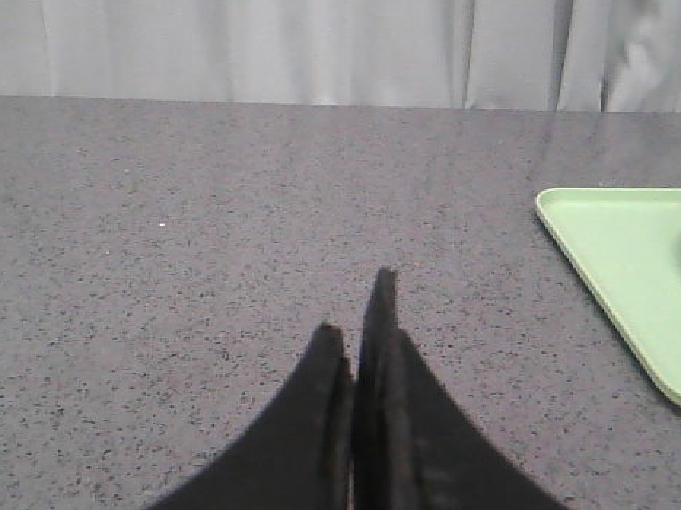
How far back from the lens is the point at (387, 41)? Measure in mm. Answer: I'd estimate 754 mm.
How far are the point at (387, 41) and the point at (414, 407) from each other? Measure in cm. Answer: They're about 70.8 cm apart.
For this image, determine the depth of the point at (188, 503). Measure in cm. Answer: The point at (188, 503) sits about 6.9 cm away.
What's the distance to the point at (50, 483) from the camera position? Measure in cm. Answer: Roughly 32.9 cm from the viewpoint.
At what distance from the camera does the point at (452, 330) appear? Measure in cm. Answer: I'd say 43.7 cm.
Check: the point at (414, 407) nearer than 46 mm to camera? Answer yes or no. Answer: No.
